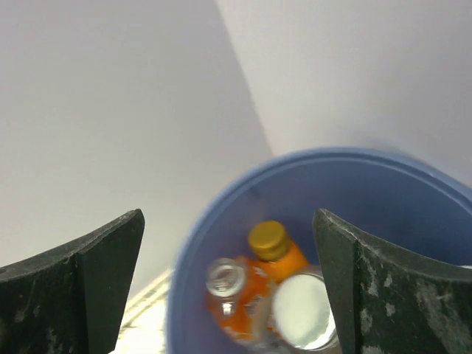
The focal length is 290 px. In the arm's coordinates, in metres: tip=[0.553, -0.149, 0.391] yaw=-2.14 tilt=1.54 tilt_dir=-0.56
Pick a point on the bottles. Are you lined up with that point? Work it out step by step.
Bottles: at (274, 254)
Spot straight below the gripper: (279, 284)
Gap right in the image ~ -0.008 m
Gap up in the image ~ 0.039 m
Image right, in the arm's axes = (cos(yaw), sin(yaw)) = (cos(-2.14), sin(-2.14)) = (-0.539, -0.842)
Image up, in the arm's axes = (-sin(yaw), cos(yaw)) = (0.842, -0.539)
Move = gap right * image right + gap up * image up = -0.008 * (-0.539, -0.842) + 0.039 * (0.842, -0.539) = (0.037, -0.014) m
New position = tip + move = (0.553, -0.149) + (0.037, -0.014) = (0.590, -0.163) m
Distance to move = sqrt(0.037**2 + (-0.014)**2) = 0.040 m
Lined up (within 0.02 m)? 0.040 >= 0.02, so no
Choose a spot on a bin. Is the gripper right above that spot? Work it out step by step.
Bin: at (346, 184)
Spot straight below the gripper: (279, 284)
Gap right in the image ~ 0.071 m
Gap up in the image ~ 0.079 m
Image right, in the arm's axes = (cos(yaw), sin(yaw)) = (cos(-2.14), sin(-2.14)) = (-0.539, -0.842)
Image up, in the arm's axes = (-sin(yaw), cos(yaw)) = (0.842, -0.539)
Move = gap right * image right + gap up * image up = 0.071 * (-0.539, -0.842) + 0.079 * (0.842, -0.539) = (0.028, -0.102) m
New position = tip + move = (0.553, -0.149) + (0.028, -0.102) = (0.581, -0.251) m
Distance to move = sqrt(0.028**2 + (-0.102)**2) = 0.106 m
Lined up (within 0.02 m)? 0.106 >= 0.02, so no
